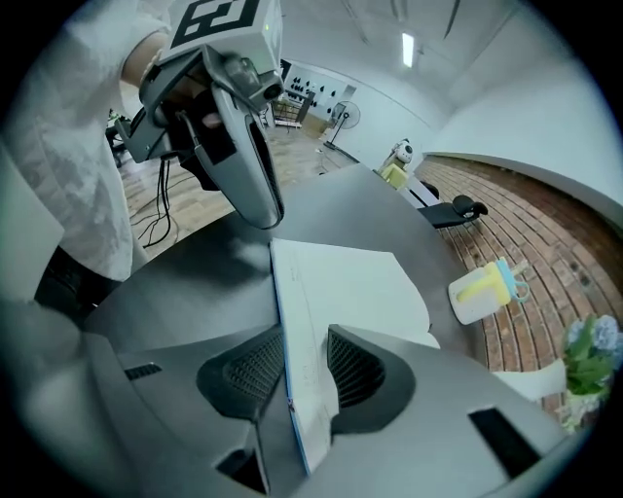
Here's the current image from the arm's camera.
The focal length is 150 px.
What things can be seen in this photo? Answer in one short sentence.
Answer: There is an open book, a cup with a straw, a dark table, blue flowers, a standing fan, a person in white and gripper devices.
Relative to the spot at <228, 129>, how far back does the spot at <439, 282> sit? [cm] Digits only.
Answer: 23.9
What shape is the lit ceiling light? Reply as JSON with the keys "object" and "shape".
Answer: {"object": "ceiling light", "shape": "rectangular"}
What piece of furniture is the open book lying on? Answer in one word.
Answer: Table
